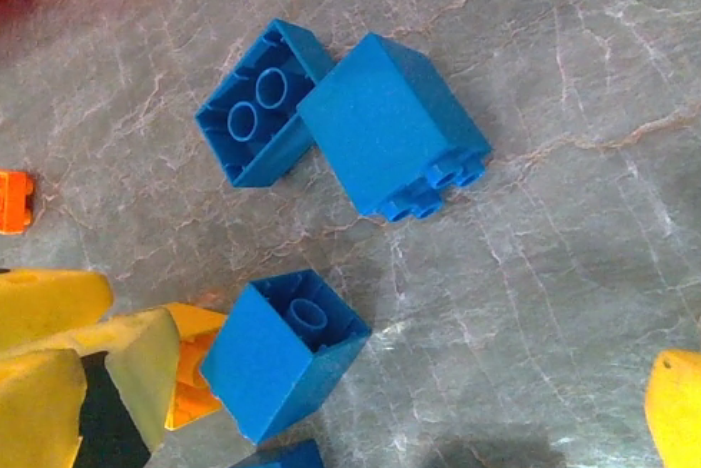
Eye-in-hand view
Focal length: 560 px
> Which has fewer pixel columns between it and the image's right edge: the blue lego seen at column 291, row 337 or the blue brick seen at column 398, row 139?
the blue brick
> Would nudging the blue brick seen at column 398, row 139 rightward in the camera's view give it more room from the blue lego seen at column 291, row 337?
yes
